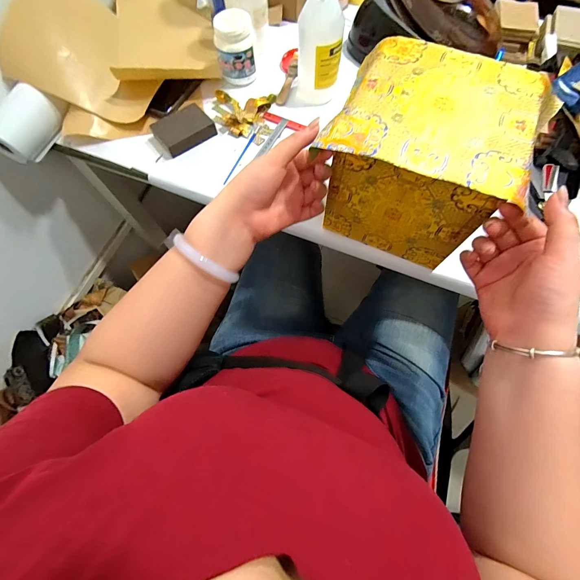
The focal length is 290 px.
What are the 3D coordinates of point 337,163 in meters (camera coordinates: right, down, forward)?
(0.055, -0.145, 0.328)

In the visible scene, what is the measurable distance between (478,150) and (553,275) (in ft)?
0.436

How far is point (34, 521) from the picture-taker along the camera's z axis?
0.147 m

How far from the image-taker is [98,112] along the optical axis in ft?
1.723

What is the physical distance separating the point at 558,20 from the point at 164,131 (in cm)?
80.9

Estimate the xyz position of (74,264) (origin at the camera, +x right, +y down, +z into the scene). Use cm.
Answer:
(-57.2, -6.8, 75.8)

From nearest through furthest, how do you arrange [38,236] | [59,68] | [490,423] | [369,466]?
[369,466], [490,423], [59,68], [38,236]

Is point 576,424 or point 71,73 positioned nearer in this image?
point 576,424

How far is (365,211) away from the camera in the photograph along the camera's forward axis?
0.375 meters

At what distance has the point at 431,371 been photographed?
1.623 ft

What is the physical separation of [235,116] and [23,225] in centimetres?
51.9

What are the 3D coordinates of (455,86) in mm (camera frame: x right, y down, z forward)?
(176, -217, 304)

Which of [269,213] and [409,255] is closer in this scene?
[269,213]

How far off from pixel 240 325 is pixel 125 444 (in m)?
0.376

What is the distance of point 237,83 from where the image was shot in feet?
1.883

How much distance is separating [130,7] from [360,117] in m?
0.640

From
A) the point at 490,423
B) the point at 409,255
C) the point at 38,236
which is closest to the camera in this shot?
the point at 490,423

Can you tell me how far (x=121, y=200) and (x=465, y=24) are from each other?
2.677 feet

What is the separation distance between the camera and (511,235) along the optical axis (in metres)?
0.295

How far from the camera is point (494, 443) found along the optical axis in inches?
11.13

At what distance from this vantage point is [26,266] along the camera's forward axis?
2.253ft

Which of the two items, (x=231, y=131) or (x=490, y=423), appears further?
(x=231, y=131)

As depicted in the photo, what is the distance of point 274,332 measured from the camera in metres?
0.565
